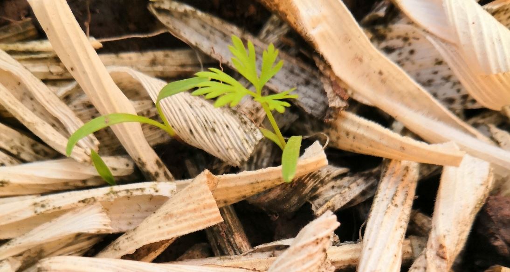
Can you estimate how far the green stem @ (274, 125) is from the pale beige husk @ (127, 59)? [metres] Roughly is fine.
My estimate is 0.04 m.
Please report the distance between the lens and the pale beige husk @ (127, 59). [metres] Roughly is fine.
About 0.13 m from the camera.
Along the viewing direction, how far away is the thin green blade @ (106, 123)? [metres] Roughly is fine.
It's roughly 0.11 m from the lens.
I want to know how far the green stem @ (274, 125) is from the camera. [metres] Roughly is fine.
About 0.11 m.
